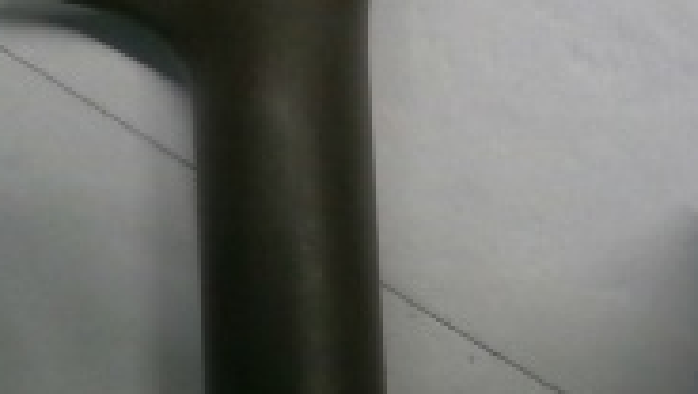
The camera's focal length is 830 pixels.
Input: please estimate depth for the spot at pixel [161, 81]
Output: It's 3.8 inches away.
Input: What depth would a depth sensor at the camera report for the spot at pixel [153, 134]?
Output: Close to 3.8 inches.
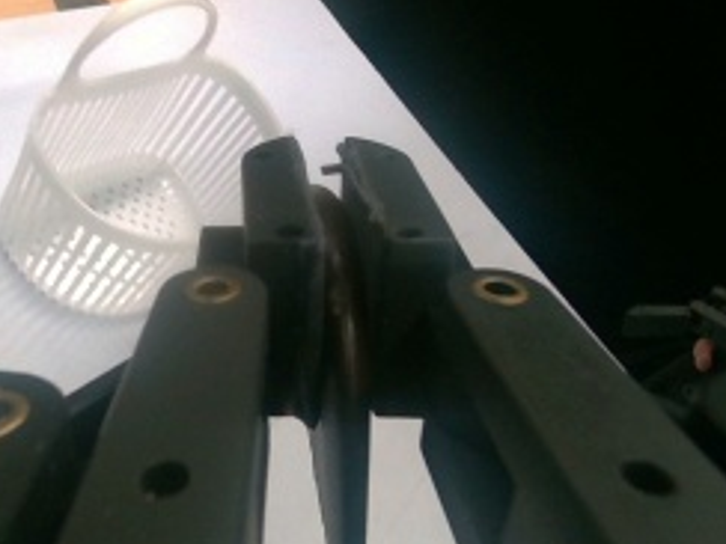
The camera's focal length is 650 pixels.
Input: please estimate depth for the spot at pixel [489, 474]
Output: It's 2.9 inches away.
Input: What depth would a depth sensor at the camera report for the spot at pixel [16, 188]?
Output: Close to 10.8 inches.
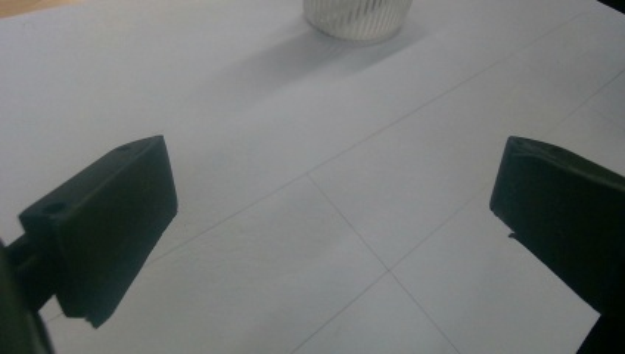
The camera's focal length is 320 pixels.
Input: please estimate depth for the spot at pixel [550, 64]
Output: It's 14.7 inches away.
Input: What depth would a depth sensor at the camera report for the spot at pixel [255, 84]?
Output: Close to 11.6 inches.
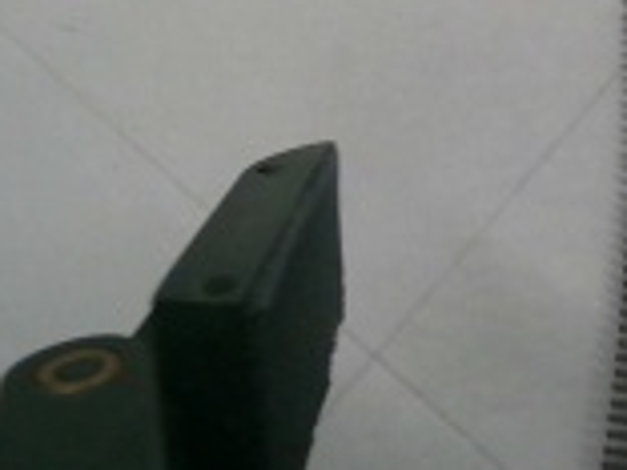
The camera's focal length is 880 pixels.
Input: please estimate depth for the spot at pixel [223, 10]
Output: It's 7.4 inches away.
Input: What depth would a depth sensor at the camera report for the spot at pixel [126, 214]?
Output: Close to 7.2 inches.
